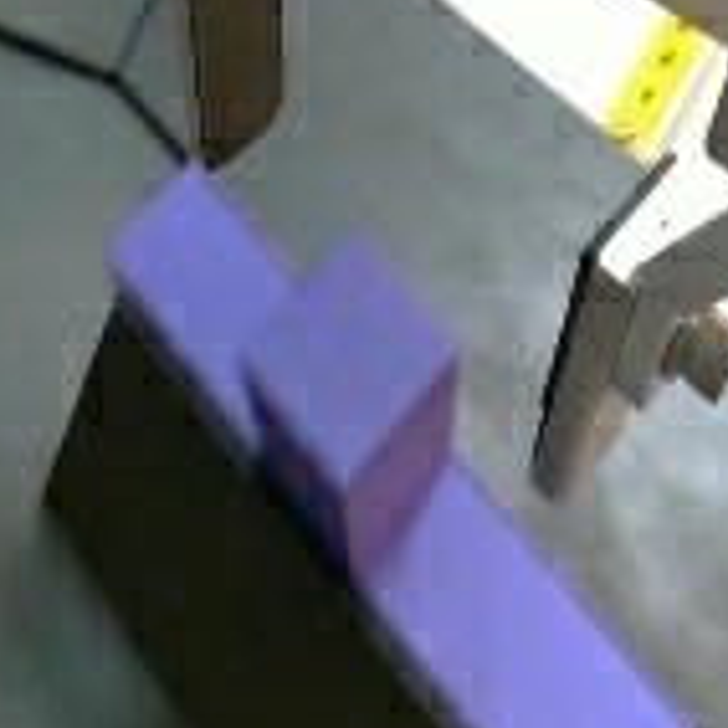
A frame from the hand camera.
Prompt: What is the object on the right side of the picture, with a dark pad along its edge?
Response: It is one of the gripper's fingers.

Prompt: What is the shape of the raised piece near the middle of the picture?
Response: It is a box-shaped block with flat faces and straight edges.

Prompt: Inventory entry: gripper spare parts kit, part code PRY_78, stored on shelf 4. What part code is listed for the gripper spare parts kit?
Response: PRY_78

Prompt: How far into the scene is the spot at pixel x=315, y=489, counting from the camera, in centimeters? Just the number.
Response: 15

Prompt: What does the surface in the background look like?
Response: It is a plain, smooth-looking grey surface.

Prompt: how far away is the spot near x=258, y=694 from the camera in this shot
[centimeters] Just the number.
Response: 17

